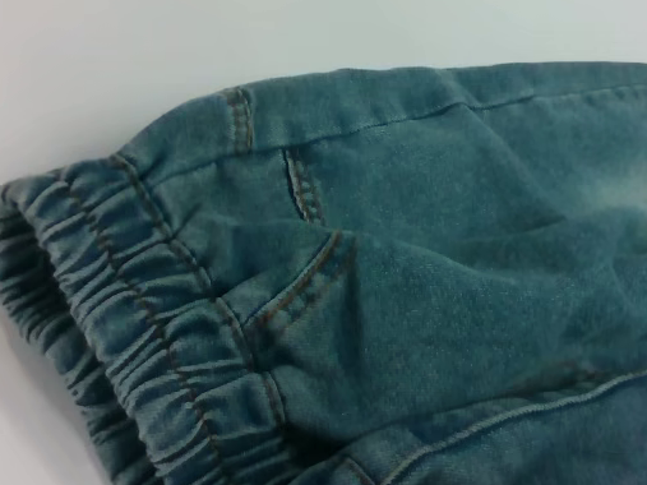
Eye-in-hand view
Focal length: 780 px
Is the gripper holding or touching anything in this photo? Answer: No gripper is visible in the photo, so nothing can be seen being held or touched.
Where along the depth axis is the small pocket at (305, 286), counting from the camera? A rough figure will do. Answer: Maybe 0.25 m.
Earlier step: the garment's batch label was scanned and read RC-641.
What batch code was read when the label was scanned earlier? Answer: The batch code was RC-641.
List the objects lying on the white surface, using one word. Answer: Jeans
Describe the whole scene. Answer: A piece of blue denim clothing with a gathered elastic waistband lies on a plain white surface. It has brown stitching, pocket openings and some soft folds in the fabric. The garment runs off the right and bottom edges of the photo.
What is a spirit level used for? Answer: A spirit level is used to check whether a surface is perfectly horizontal or vertical.
